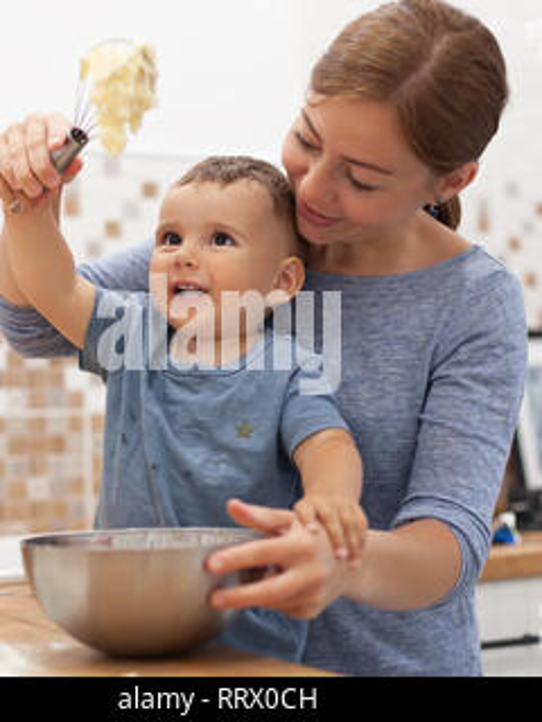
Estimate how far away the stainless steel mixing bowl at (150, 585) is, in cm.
81.1
